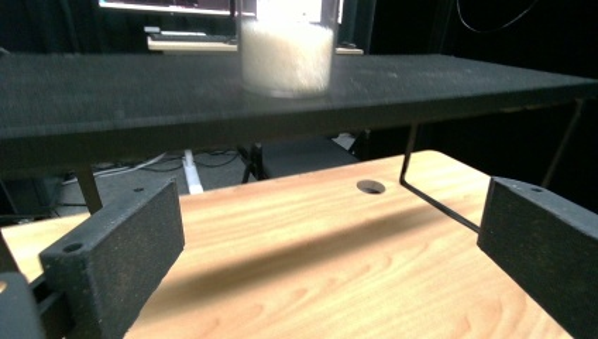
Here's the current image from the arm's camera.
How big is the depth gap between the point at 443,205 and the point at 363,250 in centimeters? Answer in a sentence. Measured from the camera, the point at 443,205 sits behind the point at 363,250 by 7.8 centimetres.
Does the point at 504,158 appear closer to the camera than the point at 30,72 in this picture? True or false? false
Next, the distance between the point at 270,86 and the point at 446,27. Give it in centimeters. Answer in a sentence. The distance of the point at 270,86 from the point at 446,27 is about 138.2 centimetres.
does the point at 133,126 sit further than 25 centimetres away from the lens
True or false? false
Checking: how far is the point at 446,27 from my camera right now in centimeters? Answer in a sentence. The camera depth at the point at 446,27 is 127.8 centimetres.
